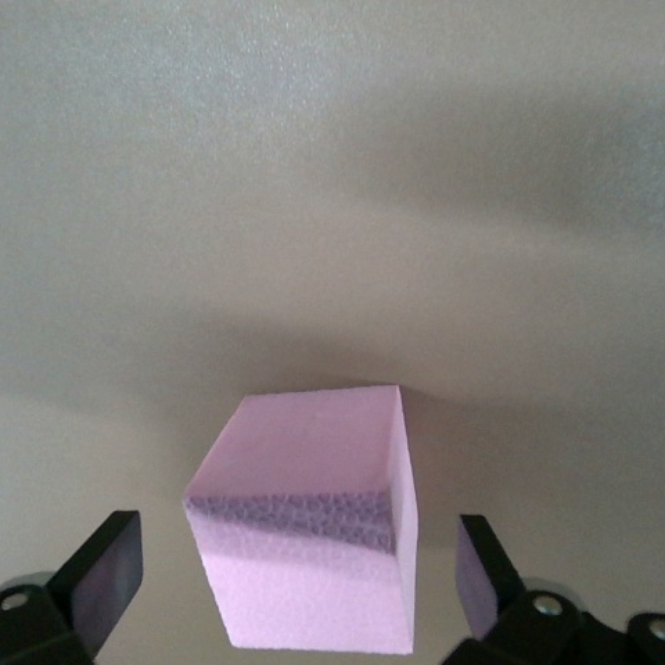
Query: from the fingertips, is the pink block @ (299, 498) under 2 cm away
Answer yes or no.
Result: No.
